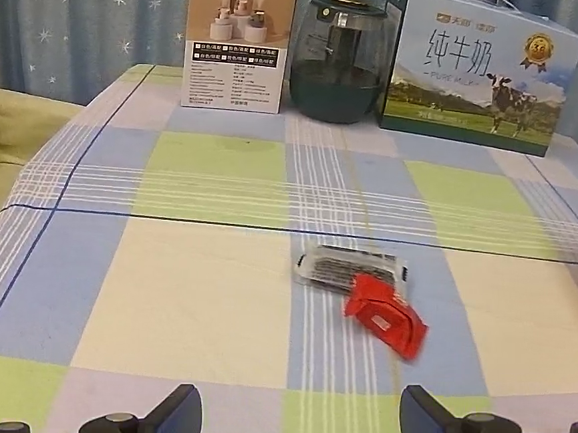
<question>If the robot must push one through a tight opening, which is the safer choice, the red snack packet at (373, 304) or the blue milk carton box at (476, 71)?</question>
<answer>The red snack packet</answer>
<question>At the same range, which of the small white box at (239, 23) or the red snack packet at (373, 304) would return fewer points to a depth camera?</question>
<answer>The red snack packet</answer>
